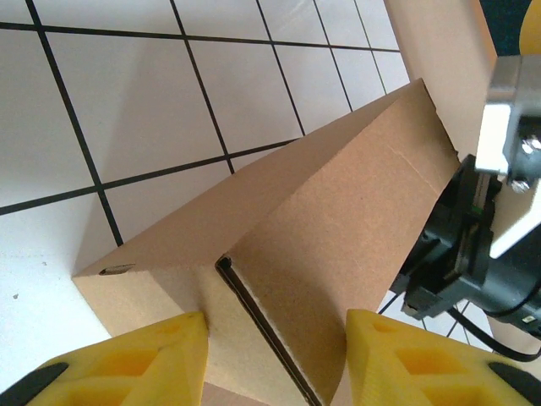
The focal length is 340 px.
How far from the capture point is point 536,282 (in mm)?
170

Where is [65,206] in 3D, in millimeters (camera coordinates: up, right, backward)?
(-1, -115, -187)

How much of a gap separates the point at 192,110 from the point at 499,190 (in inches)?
8.18

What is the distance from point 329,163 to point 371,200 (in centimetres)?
2.3

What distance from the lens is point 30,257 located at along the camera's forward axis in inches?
6.80

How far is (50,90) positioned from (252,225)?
6.99 inches

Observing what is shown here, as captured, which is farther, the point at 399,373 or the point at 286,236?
the point at 286,236

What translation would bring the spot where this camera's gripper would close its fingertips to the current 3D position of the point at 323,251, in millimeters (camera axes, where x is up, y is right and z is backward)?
(20, 15, -5)

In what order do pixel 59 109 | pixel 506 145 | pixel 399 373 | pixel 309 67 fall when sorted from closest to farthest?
pixel 399 373 → pixel 506 145 → pixel 59 109 → pixel 309 67

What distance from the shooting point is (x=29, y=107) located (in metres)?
0.185

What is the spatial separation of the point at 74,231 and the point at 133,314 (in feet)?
0.259

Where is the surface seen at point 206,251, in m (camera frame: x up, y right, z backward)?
(-0.013, -0.017, -0.090)

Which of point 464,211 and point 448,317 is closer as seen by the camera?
point 464,211

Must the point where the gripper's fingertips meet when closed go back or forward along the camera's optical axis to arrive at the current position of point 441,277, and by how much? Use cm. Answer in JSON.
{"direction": "forward", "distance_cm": 7.2}

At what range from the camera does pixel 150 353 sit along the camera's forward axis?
0.230 ft

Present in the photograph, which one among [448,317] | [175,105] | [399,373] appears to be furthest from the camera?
[448,317]

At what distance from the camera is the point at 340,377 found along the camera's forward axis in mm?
89

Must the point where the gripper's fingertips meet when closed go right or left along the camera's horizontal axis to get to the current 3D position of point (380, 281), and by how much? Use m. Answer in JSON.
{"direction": "right", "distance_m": 0.037}

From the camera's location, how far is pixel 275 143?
0.305 metres

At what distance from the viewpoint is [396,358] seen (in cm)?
6.6

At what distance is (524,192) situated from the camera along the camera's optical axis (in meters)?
0.150

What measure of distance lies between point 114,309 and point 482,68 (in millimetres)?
574

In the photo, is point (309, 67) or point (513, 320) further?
point (309, 67)

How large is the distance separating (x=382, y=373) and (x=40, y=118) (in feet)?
0.695

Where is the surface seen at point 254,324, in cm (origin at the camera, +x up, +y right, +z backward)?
(-2.8, -0.3, -8.0)

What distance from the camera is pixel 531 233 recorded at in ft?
0.569

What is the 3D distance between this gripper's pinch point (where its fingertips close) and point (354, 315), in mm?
23
